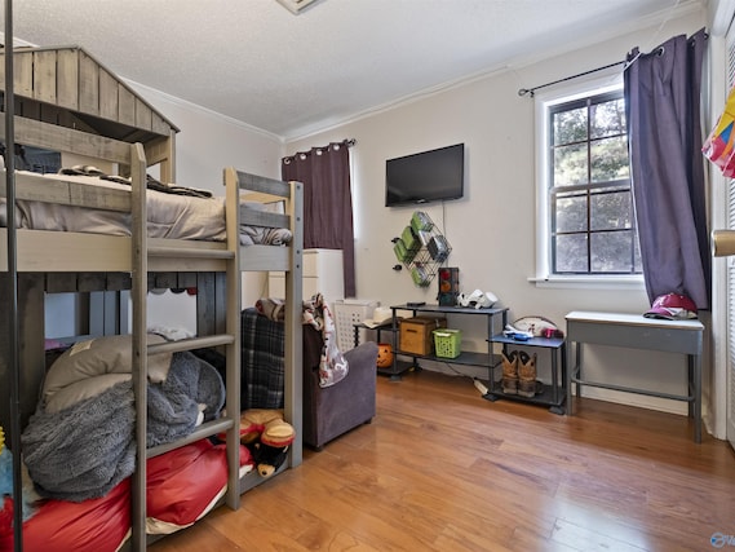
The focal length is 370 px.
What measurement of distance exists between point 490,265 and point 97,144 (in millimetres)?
2715

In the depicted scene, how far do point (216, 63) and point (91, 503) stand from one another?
117 inches

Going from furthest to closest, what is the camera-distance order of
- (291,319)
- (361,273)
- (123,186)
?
(361,273), (291,319), (123,186)

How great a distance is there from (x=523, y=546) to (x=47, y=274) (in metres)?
1.83

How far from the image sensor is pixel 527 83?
2909 millimetres

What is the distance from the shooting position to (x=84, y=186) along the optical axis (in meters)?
1.07

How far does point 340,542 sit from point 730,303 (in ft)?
7.25

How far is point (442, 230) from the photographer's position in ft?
10.9

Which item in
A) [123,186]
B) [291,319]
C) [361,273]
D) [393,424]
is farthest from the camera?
[361,273]

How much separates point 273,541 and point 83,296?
2319mm

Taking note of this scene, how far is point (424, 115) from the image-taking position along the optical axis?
11.2ft

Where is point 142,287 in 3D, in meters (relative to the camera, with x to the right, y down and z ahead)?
(-0.73, 0.04, 1.16)

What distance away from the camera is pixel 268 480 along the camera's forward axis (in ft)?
5.28

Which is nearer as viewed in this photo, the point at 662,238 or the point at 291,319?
the point at 291,319

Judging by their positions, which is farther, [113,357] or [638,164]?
[638,164]

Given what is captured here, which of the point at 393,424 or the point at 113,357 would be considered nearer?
the point at 113,357

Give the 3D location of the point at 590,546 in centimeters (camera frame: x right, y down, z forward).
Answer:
(74, 89, 126)

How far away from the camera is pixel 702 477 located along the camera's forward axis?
1677 millimetres

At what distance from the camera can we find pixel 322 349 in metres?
1.82

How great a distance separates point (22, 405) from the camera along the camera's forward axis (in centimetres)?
122

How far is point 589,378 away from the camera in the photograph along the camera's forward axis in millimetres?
2694

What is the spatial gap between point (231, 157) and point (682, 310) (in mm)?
3953

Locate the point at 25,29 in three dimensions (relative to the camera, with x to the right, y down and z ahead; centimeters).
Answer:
(-227, -164, 234)
